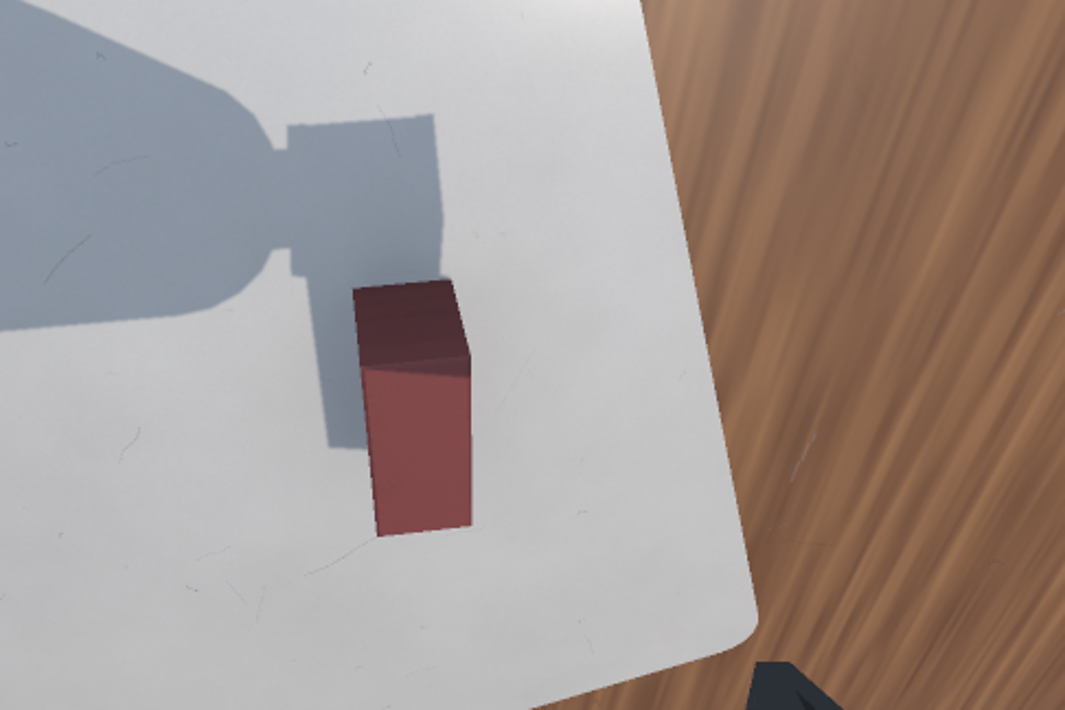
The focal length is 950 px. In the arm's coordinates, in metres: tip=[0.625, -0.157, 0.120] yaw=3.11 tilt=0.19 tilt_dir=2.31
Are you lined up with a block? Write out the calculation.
Block: at (415, 406)
Where the gripper would land: (338, 306)
Gap right in the picture ≈ 0.013 m
Gap up in the picture ≈ -0.006 m
Picture right, in the arm's axes = (cos(yaw), sin(yaw)) = (cos(3.11), sin(3.11)) = (-1.000, 0.032)
Picture up, in the arm's axes = (-sin(yaw), cos(yaw)) = (-0.032, -1.000)
Move = gap right × picture right + gap up × picture up = 0.013 × (-1.000, 0.032) + (-0.006) × (-0.032, -1.000) = (-0.013, 0.006) m
New position = tip + move = (0.625, -0.157) + (-0.013, 0.006) = (0.612, -0.151) m
Length of the move = √((-0.013)² + 0.006²) = 0.014 m
Lined up (within 0.02 m)? 0.014 < 0.02, so yes
